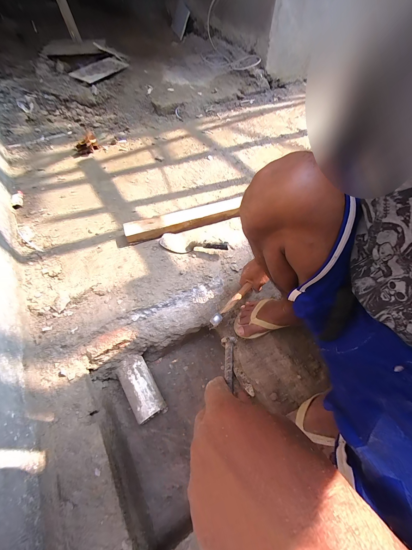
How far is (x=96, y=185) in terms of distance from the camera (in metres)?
1.038

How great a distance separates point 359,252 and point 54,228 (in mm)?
1004

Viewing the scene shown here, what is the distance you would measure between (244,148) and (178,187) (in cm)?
55.3

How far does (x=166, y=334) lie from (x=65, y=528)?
0.442m

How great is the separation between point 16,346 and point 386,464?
0.713 m

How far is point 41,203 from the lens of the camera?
0.945 meters

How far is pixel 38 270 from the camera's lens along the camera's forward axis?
0.737 m

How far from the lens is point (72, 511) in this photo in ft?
1.376

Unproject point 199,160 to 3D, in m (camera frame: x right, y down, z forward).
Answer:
(-0.038, -0.640, 1.227)

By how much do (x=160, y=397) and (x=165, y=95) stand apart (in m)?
1.955

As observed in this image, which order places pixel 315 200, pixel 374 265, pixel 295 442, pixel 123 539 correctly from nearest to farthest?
pixel 295 442
pixel 315 200
pixel 374 265
pixel 123 539

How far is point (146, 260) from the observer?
78.4 centimetres

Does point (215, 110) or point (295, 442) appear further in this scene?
point (215, 110)

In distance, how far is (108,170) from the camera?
3.731ft

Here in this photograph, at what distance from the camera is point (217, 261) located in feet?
2.581

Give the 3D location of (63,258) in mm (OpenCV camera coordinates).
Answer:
(-511, -58, 773)

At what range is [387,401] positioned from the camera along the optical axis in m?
0.230

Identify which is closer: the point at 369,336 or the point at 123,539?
the point at 369,336

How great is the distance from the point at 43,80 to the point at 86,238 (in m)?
1.191

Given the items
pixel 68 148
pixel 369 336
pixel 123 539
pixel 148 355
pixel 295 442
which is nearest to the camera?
pixel 295 442

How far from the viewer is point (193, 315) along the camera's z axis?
0.711 meters

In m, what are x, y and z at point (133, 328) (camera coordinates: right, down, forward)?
(-0.228, 0.171, 0.673)
